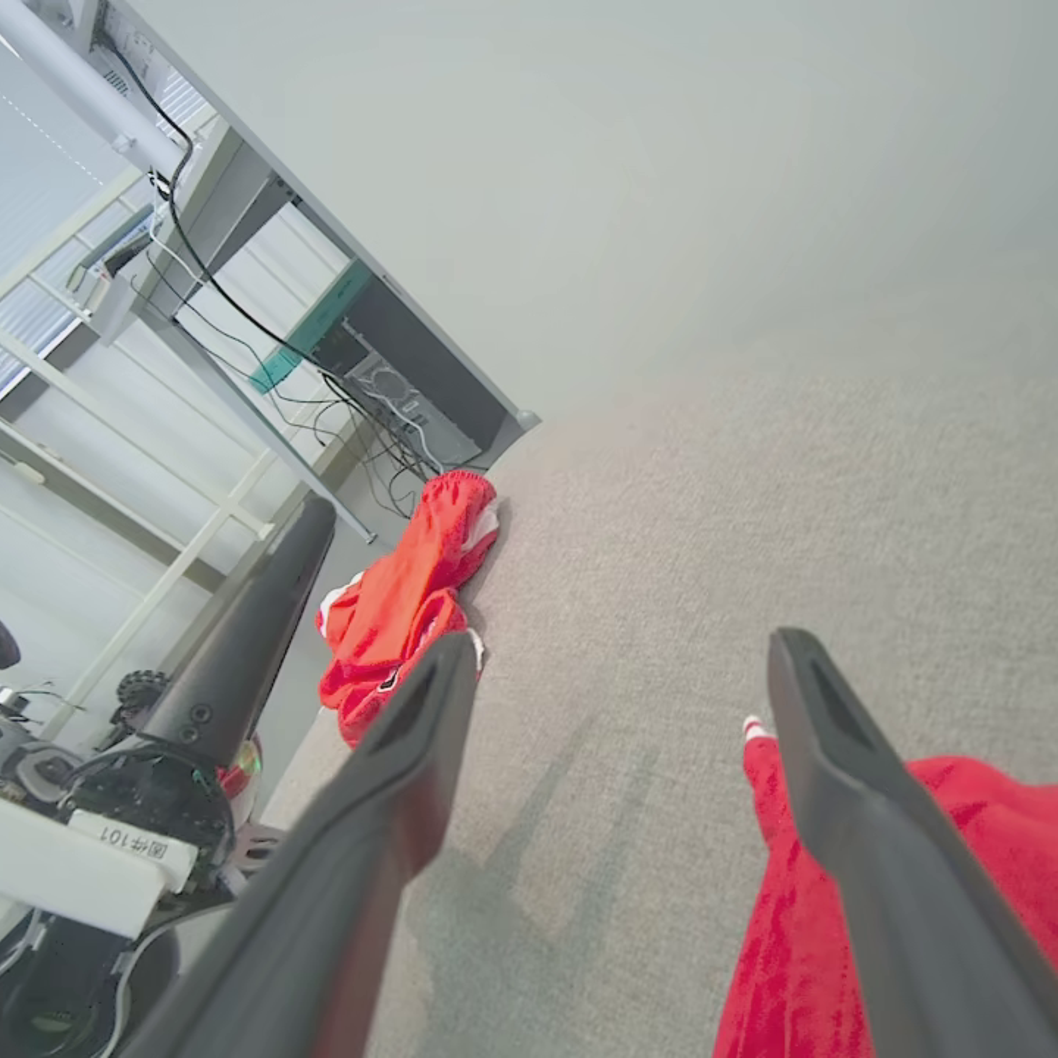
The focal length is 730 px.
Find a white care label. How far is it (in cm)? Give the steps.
Location: (174, 854)
Edge pixels: (91, 812), (190, 872)
Apparent size = sqrt((190 - 91)**2 + (872 - 812)**2) = 116 px
Actual size ~ 2.8 cm
Distance from the camera = focal length * actual size / apparent size = 730 * 2.8 / 116 = 17.6 cm
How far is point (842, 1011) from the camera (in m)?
0.160
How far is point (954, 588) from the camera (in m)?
0.245
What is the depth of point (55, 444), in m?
1.906
